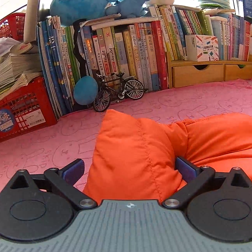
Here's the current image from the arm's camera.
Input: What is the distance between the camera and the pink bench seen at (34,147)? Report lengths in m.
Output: I'd estimate 0.288m.
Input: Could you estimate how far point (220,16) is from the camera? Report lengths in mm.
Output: Depth: 349mm.
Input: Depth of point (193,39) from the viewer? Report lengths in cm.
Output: Its depth is about 36.9cm.
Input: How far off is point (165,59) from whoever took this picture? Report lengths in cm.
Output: About 39.2cm from the camera.
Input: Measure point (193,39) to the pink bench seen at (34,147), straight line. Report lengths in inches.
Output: The distance is about 21.6in.
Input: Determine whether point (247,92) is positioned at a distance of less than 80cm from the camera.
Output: yes
